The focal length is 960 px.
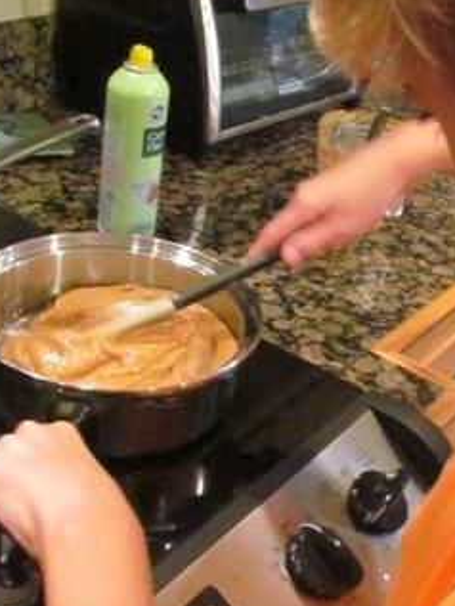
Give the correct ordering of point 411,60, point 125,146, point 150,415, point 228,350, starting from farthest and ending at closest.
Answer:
point 125,146, point 228,350, point 150,415, point 411,60

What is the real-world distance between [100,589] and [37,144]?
1.90 feet

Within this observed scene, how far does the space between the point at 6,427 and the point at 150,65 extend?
44cm

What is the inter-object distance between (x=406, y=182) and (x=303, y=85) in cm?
43

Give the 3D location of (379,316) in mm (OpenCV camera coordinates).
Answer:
(161, 14, 1017)

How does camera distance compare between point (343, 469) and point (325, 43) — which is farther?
point (343, 469)

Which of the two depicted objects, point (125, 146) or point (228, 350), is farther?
point (125, 146)

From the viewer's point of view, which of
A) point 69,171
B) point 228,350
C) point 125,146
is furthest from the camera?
point 69,171

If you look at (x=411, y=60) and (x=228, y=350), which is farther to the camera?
(x=228, y=350)

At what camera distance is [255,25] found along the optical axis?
1.28 meters

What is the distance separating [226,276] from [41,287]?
0.19 m

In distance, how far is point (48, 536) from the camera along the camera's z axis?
0.58 meters

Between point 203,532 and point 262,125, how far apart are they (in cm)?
77

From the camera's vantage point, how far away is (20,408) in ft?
2.37

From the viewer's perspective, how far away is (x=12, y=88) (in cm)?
132

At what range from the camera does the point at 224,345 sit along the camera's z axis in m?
0.86

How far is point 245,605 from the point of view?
26.4 inches

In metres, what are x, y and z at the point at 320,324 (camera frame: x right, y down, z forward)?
(0.09, 0.02, 0.98)

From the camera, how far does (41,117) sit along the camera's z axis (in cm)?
131

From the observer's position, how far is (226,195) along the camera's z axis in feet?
4.02

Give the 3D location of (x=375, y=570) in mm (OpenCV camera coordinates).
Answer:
(115, 207, 746)

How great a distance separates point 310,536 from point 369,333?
32cm

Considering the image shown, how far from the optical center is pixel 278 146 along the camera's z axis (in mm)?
1409
